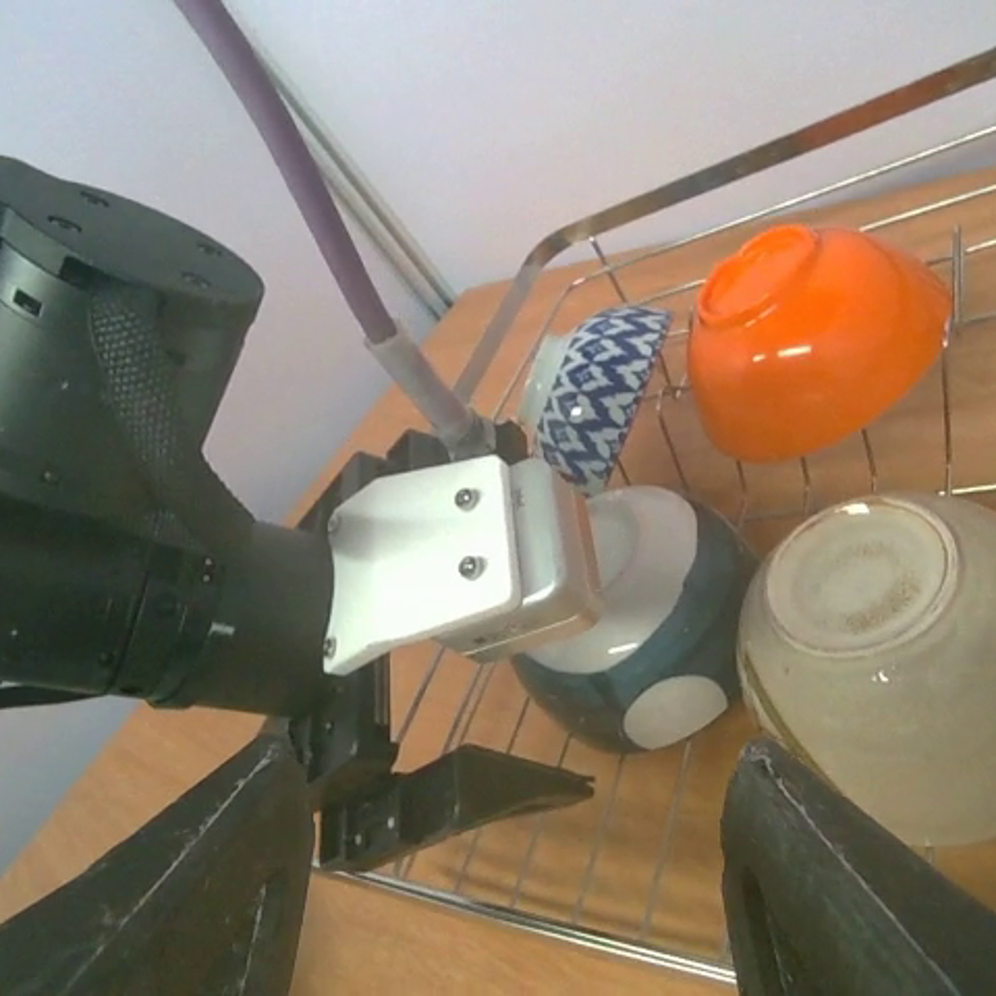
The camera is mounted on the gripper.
If the centre marker had to be moved to sit on the beige bowl at pixel (926, 654), should the marker go right or left?
(A) right (B) left
A
To put the orange bowl at pixel (820, 322) dead centre, is aiming the camera a bit more to the right the correct fix?
(A) no (B) yes
B
